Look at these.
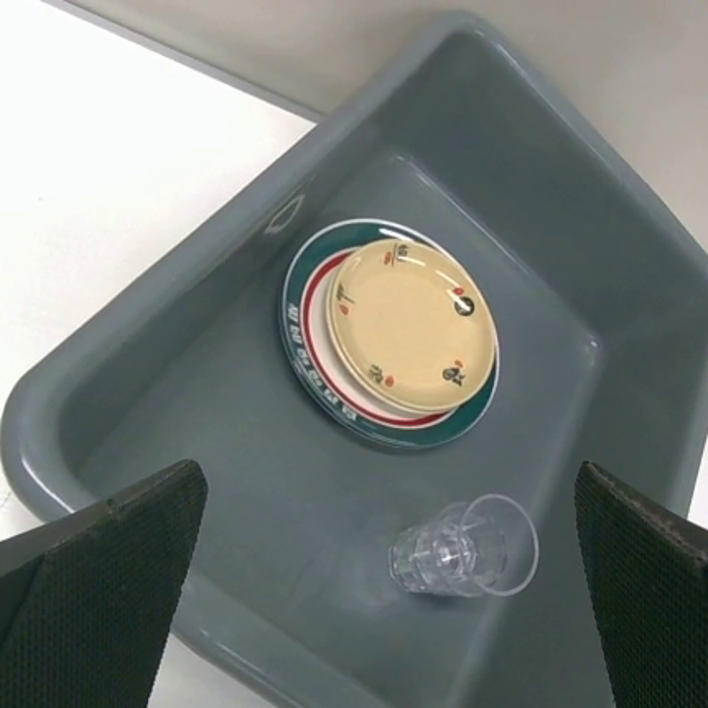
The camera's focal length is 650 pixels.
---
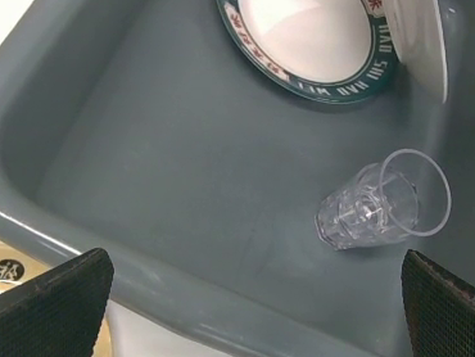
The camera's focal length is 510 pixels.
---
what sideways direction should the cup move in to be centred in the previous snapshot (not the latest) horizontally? left
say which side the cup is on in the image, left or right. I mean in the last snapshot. right
